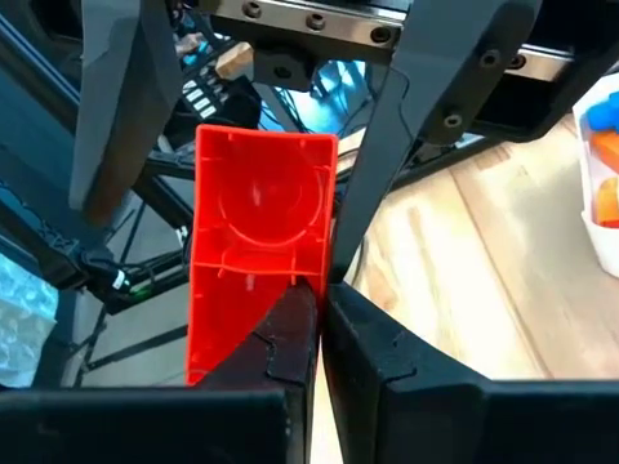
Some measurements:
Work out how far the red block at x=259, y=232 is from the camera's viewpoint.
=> 10 cm.
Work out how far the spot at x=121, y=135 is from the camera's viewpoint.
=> 11 cm.
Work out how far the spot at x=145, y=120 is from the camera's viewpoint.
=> 12 cm.
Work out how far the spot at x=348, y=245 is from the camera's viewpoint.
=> 10 cm.
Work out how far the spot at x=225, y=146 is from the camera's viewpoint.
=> 9 cm.
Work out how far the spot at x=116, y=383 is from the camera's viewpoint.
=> 207 cm.
